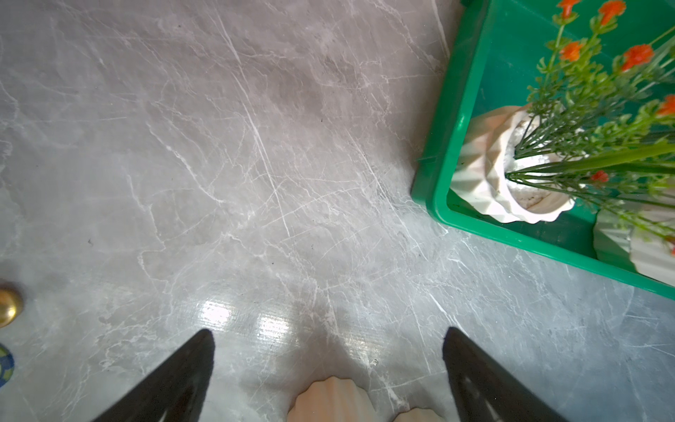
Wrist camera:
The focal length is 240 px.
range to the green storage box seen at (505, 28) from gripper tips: 12.9 in
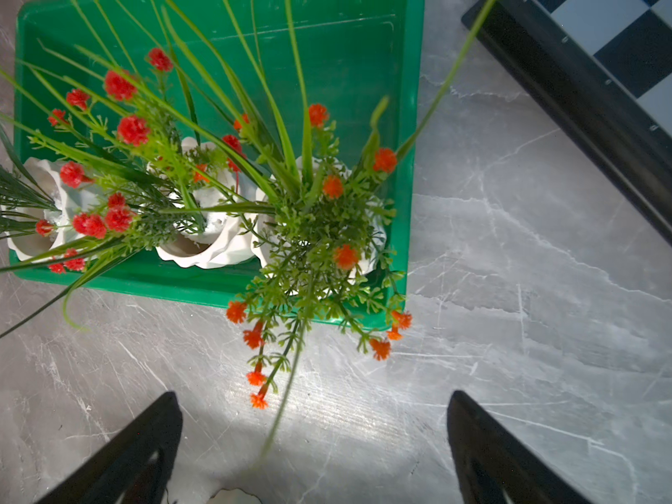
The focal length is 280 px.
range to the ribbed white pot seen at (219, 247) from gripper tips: 5.0 in
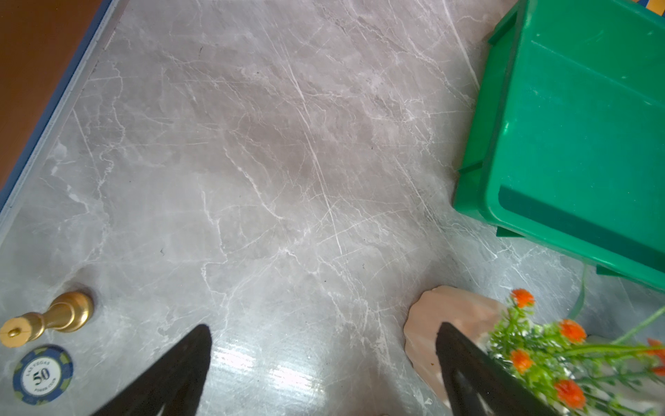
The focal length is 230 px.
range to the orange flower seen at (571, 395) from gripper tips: 3.8 in
